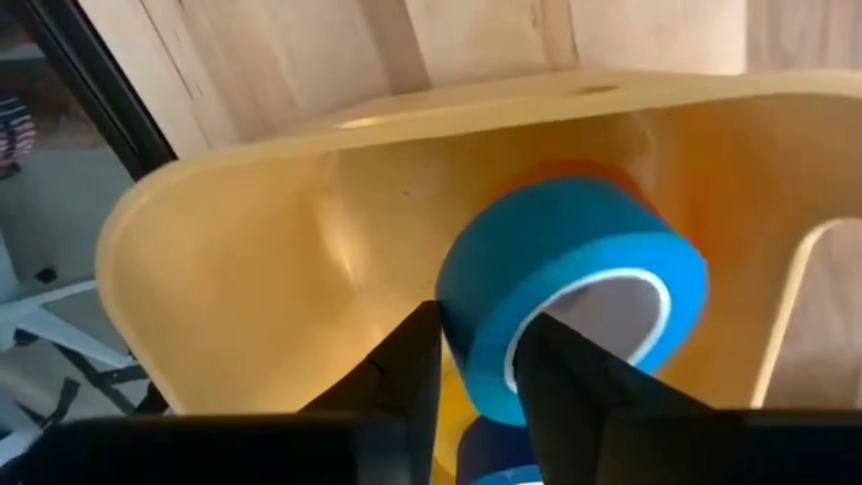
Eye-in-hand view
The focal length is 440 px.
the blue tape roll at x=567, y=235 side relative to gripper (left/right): Right.
